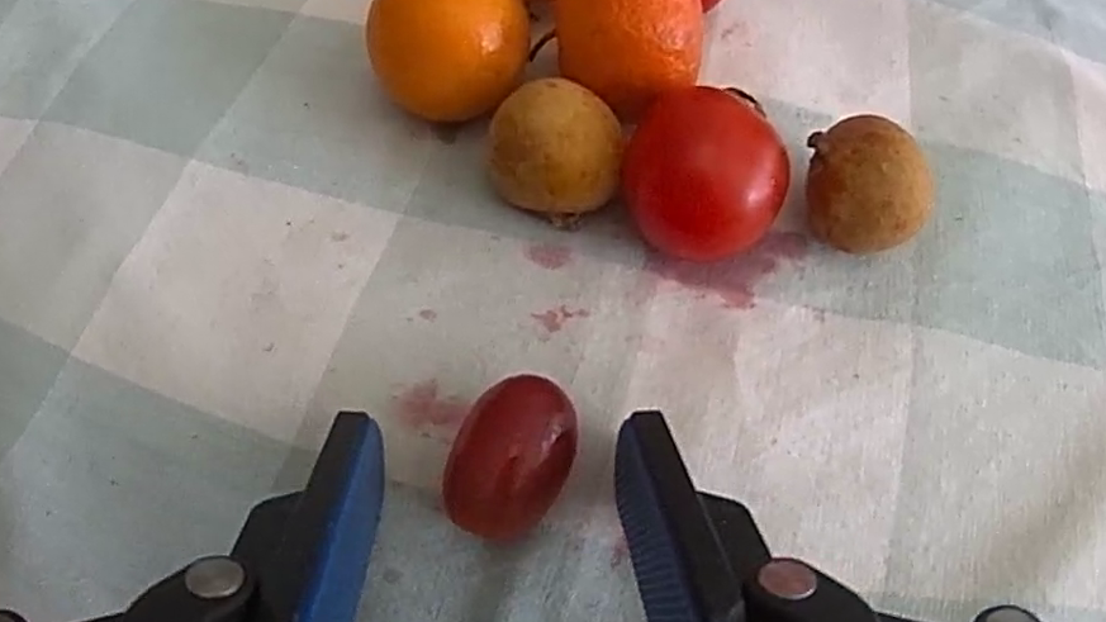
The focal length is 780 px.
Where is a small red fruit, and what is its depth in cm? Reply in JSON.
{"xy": [509, 474], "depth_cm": 11.6}
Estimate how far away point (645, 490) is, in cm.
9.8
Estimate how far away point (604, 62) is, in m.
0.151
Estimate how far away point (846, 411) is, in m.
0.130
